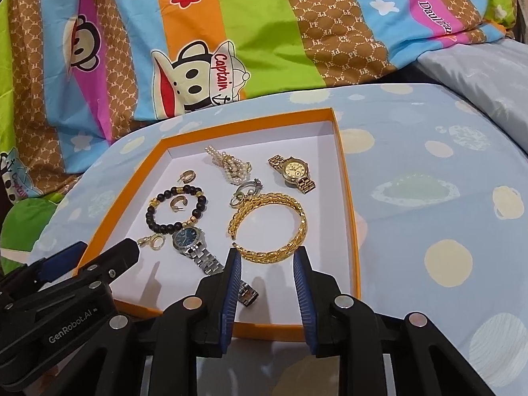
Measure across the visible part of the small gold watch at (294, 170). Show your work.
Actual size ~ 2.3 cm
Edges: (284, 180), (304, 162)
Apparent size = sqrt((304 - 284)**2 + (180 - 162)**2) = 27 px
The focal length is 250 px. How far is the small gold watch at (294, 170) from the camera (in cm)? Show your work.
Distance = focal length * actual size / apparent size = 250 * 2.3 / 27 = 21.3 cm
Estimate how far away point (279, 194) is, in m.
0.197
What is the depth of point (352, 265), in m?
0.132
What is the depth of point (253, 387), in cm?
10.1
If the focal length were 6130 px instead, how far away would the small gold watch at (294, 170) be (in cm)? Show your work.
Distance = focal length * actual size / apparent size = 6130 * 2.3 / 27 = 522.2 cm
